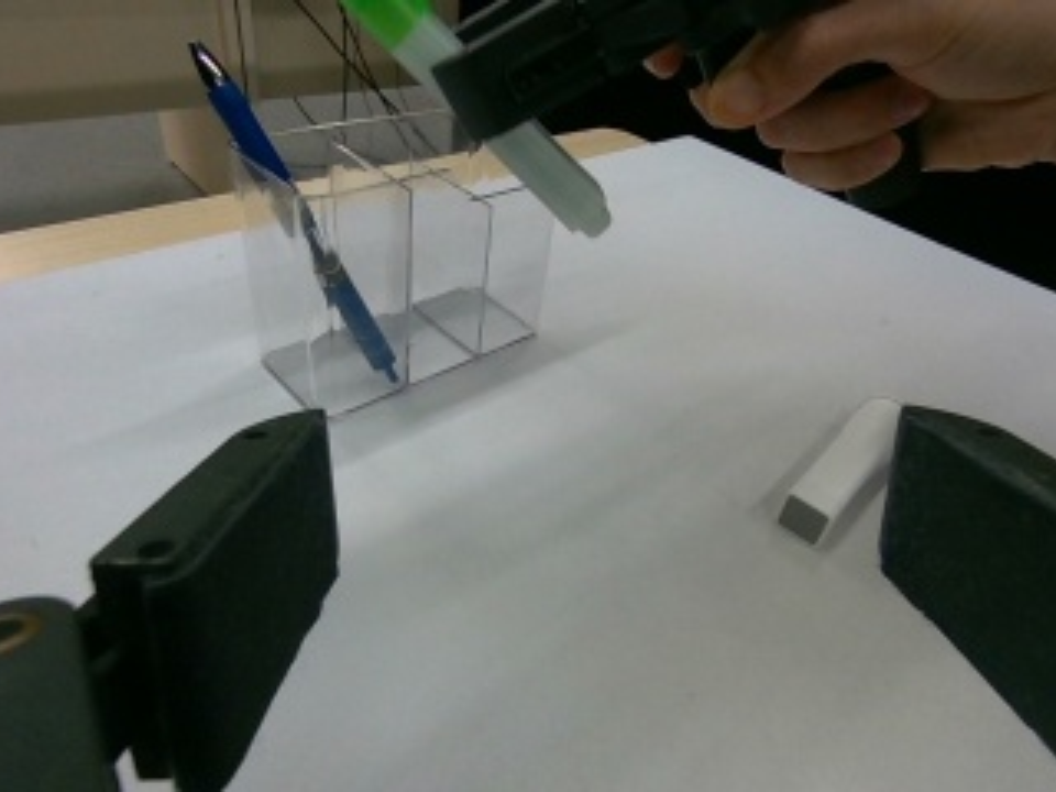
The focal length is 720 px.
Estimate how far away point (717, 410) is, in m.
0.345
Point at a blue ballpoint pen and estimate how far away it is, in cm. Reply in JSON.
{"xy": [301, 212], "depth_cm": 24.5}
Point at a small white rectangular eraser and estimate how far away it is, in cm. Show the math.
Position in the image: (843, 473)
Opposite edges: (825, 452), (866, 485)
Span in pixels = √((866 - 825)² + (485 - 452)²) = 53 px
Physical span ≈ 2.0 cm
Distance = focal length · physical span / span in pixels = 720 · 2.0 / 53 = 27.2 cm
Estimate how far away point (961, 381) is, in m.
0.396
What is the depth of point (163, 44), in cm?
142.2
